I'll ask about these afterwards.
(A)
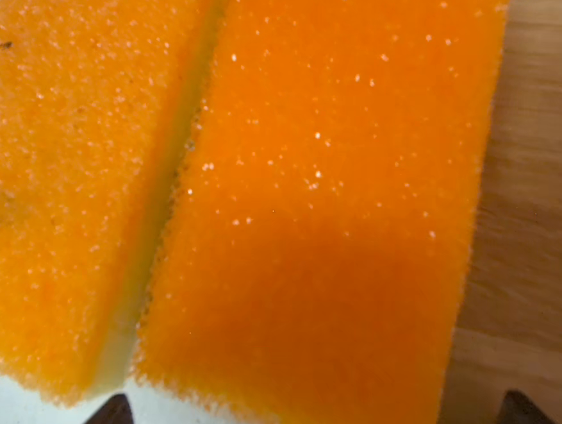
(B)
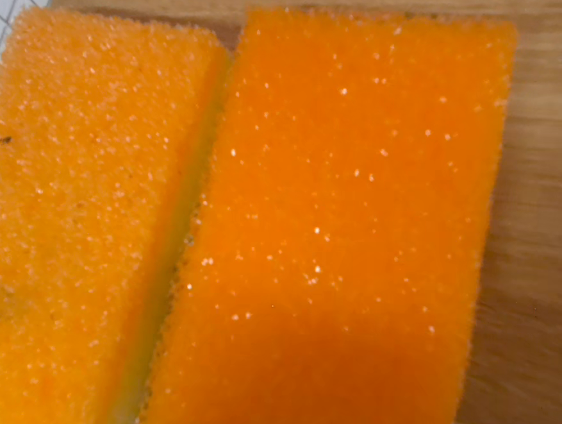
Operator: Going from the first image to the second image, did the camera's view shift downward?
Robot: no
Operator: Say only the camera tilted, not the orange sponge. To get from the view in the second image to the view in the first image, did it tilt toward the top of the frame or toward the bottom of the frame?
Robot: toward the bottom of the frame
